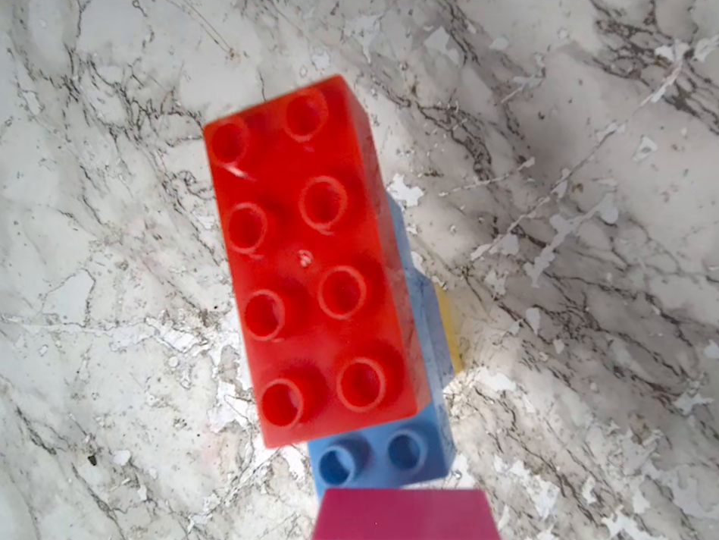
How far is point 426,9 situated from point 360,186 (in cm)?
15.5

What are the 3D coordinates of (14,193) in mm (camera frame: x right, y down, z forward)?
(-171, -34, 270)

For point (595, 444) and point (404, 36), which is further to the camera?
point (404, 36)

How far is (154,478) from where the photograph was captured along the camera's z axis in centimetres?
23.3

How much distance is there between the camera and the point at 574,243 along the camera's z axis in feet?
0.643

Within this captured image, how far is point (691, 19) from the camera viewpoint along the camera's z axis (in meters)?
0.194

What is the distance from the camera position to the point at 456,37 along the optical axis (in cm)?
21.8

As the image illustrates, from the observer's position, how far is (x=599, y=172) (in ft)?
0.645

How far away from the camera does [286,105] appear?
99mm

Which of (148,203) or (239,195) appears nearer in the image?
(239,195)

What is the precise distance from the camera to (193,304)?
0.237 m

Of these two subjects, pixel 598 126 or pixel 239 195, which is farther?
pixel 598 126

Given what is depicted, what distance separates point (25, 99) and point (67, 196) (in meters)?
0.054

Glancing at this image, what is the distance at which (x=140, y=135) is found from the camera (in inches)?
9.98

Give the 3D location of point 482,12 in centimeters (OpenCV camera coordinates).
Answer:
(5.2, -9.8, 21.6)

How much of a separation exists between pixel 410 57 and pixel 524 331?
11.7 cm

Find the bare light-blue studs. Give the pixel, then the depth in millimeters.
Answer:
[374, 456], 102 millimeters
